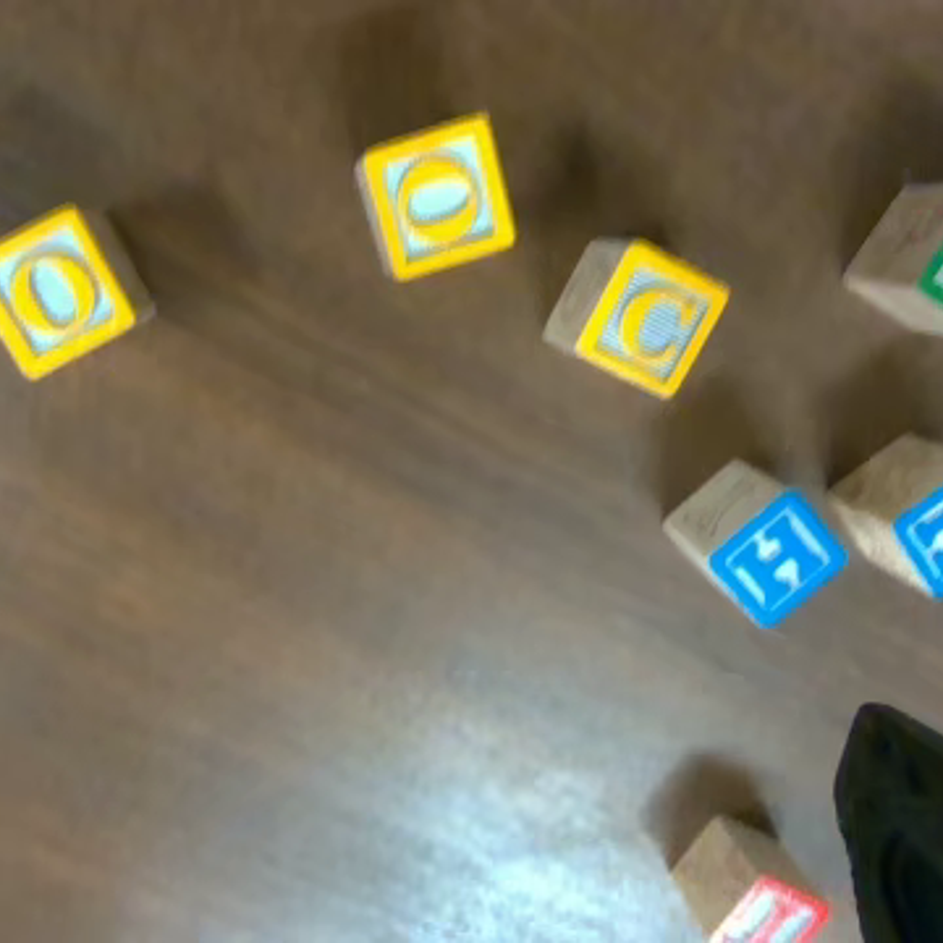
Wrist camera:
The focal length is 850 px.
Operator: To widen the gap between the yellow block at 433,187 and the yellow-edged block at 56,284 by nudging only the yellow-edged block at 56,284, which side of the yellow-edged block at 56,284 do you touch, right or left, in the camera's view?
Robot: right
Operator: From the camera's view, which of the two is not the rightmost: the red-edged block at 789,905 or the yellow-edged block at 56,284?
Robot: the yellow-edged block
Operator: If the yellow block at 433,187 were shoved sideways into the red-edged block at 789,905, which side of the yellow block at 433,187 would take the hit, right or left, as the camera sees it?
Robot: right
